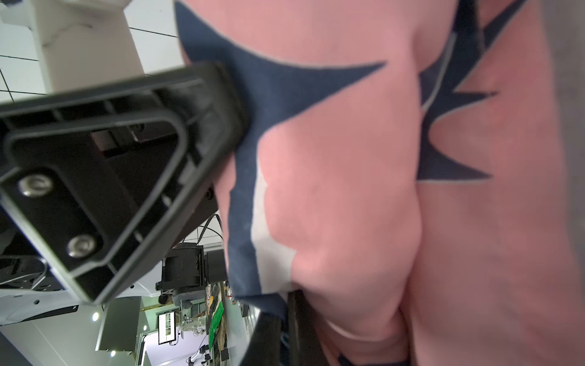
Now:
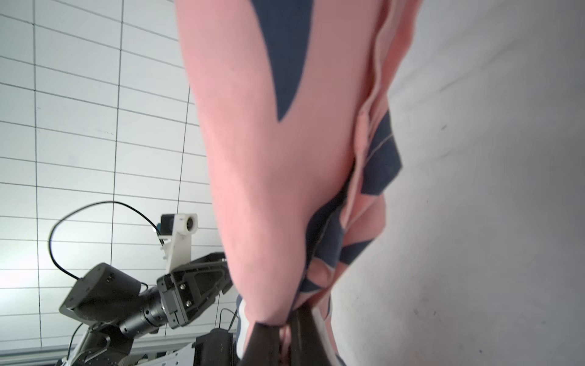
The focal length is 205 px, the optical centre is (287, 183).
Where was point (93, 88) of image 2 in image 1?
out of view
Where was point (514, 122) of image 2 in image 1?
out of view
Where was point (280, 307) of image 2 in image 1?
moved
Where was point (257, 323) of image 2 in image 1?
moved
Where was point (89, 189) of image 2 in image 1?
out of view
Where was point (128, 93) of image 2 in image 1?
out of view
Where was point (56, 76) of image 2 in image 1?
out of view
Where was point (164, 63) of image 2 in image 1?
out of view
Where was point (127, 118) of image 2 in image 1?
out of view
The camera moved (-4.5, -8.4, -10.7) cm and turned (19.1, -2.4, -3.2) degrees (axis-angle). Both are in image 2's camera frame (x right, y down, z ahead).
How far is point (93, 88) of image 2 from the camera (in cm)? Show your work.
Match in image 1: out of view, so can't triangulate
Depth ≈ 52.2 cm
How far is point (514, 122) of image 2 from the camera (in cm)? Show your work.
Match in image 1: out of view, so can't triangulate
Depth ≈ 12.6 cm
